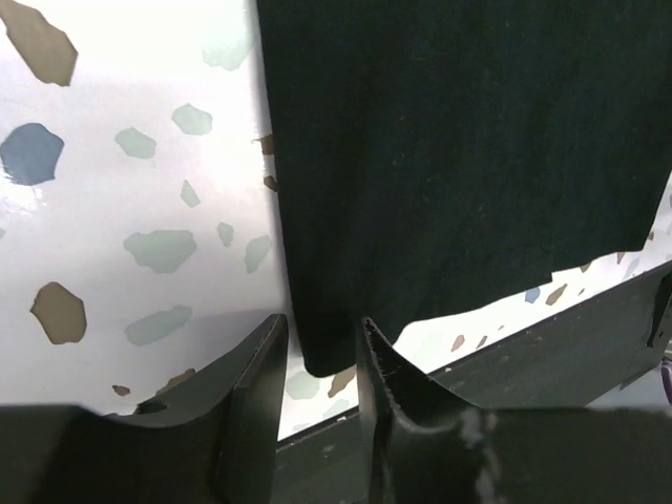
Given the spot at <341, 270> and the spot at <317, 411>, the farther one from the lens is the spot at <317, 411>.
Given the spot at <562, 101> and the spot at <140, 245>, the farther one from the lens is the spot at <562, 101>.
Given the spot at <509, 129> and the spot at <379, 57>, the farther one from the lens is the spot at <509, 129>.
